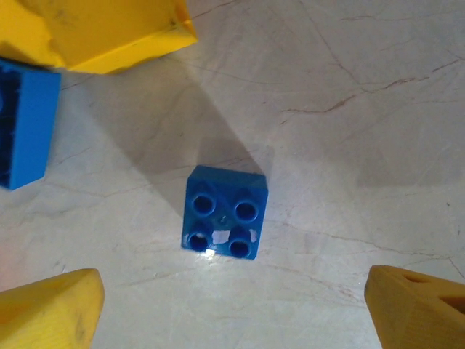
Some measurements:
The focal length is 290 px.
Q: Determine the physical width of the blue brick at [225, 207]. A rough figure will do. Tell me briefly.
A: Roughly 31 millimetres.
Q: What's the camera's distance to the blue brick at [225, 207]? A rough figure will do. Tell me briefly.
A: Roughly 109 millimetres from the viewpoint.
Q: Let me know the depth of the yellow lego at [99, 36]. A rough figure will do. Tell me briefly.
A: It's 85 millimetres away.
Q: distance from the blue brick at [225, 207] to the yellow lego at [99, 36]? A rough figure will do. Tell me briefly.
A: Best guess: 70 millimetres.
